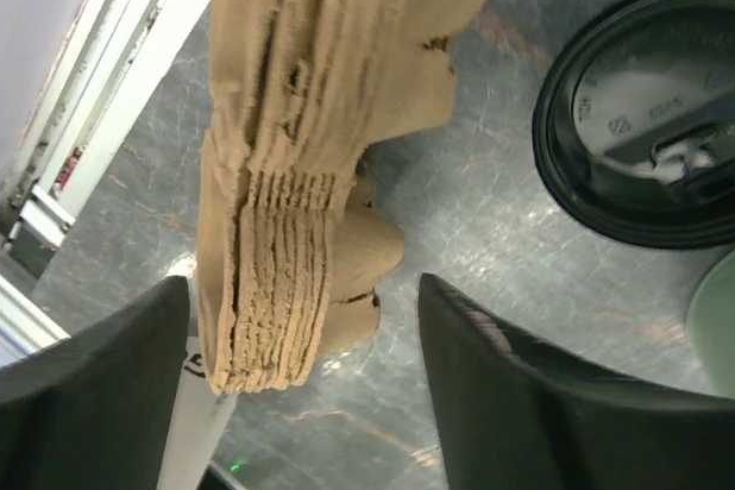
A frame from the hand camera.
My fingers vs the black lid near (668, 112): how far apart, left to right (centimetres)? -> Probably 13.2 centimetres right.
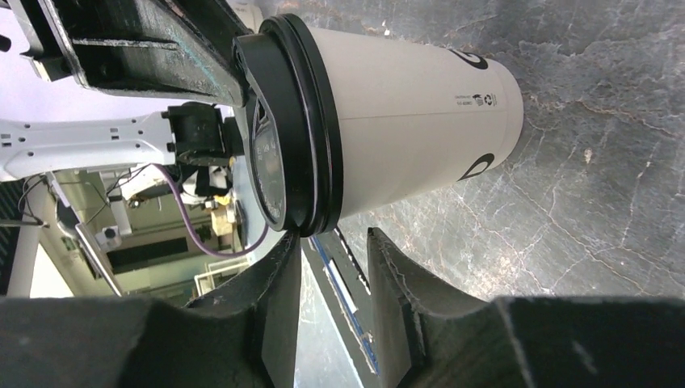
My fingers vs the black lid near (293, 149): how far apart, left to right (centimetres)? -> Probably 1.3 centimetres left.
